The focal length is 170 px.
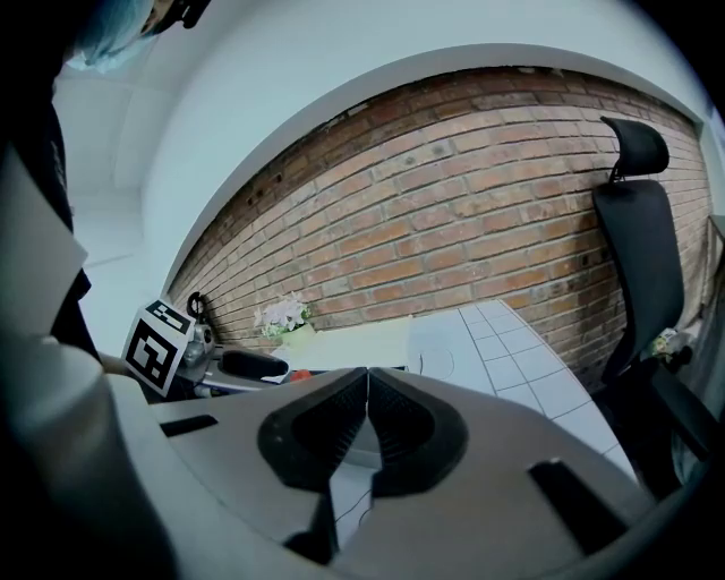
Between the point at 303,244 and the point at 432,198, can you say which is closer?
the point at 432,198

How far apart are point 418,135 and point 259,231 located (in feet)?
2.254

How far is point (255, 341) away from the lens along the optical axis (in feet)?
2.878

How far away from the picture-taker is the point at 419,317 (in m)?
0.511

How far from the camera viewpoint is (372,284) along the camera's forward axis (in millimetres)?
545

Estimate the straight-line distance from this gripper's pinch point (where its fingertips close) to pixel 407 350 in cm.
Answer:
16.8

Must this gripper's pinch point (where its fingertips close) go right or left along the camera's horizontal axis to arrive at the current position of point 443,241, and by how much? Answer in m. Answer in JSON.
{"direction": "right", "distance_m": 0.225}

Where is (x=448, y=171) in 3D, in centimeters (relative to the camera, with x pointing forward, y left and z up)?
(38.6, -22.5, 31.2)

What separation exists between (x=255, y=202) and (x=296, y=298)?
47.1cm

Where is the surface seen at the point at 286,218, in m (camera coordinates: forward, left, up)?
(0.589, 0.297, 0.260)

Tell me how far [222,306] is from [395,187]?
3.928ft

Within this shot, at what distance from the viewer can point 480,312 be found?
1.316 feet

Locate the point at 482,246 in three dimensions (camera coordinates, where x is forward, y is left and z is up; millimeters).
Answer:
(408, -320, 110)

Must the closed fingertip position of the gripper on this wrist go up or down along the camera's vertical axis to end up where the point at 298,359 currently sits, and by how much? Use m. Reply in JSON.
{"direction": "down", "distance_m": 0.101}

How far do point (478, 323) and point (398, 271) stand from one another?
0.262 m

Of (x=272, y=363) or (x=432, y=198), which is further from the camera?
(x=432, y=198)

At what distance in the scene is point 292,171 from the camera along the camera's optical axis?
0.530m

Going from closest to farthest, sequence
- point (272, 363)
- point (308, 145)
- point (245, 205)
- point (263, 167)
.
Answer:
point (272, 363), point (308, 145), point (263, 167), point (245, 205)

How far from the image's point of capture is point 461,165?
36.9cm

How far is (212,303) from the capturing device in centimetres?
98.0

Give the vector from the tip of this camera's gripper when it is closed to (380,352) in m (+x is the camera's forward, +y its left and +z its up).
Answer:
(0.166, -0.033, -0.057)

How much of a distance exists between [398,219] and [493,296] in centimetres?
35.7

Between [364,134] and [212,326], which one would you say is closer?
[364,134]

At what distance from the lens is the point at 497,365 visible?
0.225 m

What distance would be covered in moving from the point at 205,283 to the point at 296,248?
945 millimetres

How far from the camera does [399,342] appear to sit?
0.908 ft

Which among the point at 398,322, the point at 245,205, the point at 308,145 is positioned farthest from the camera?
the point at 245,205
